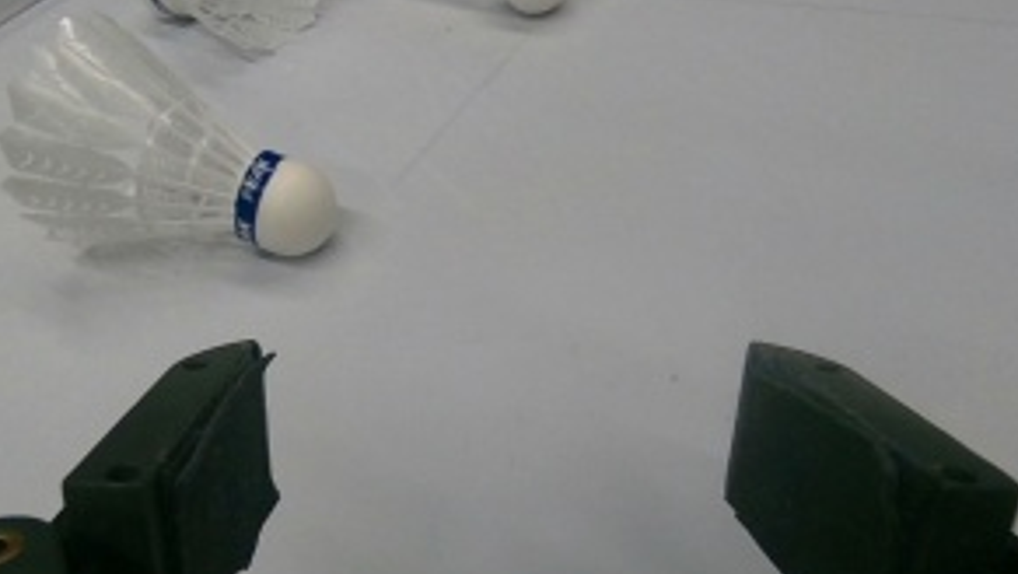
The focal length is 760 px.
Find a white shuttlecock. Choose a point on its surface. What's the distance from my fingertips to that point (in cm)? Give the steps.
Where the fingertips would meet: at (499, 418), depth ≈ 11.2 cm
White shuttlecock: at (134, 169), depth ≈ 19.3 cm
Ahead = object depth - fingertip depth = 19.3 - 11.2 = 8.1 cm
Right of the fingertips ≈ -8.7 cm
Down from the fingertips ≈ -5.9 cm
Total distance = sqrt(ahead^2 + right^2 + down^2) = sqrt(8.1^2 + (-8.7)^2 + (-5.9)^2) = 13.3 cm
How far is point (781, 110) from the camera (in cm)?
22.4
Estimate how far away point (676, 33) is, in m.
0.261
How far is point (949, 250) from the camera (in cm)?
17.9
